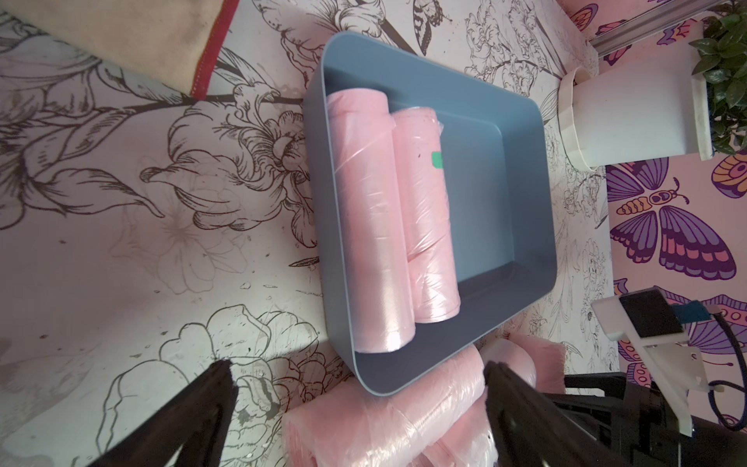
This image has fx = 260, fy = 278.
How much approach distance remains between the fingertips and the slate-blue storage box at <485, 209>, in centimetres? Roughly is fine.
About 19 cm along the axis.

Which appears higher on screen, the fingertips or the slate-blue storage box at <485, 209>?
In the 2D image, the slate-blue storage box at <485, 209> appears higher than the fingertips.

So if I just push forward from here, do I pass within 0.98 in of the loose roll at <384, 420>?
No

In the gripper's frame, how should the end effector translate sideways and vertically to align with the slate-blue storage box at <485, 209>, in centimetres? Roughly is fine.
You'd move 13 cm right and 2 cm down.

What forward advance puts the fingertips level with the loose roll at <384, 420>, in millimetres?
Approx. 17 mm.

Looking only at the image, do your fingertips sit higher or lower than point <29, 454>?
The fingertips are higher in the image.

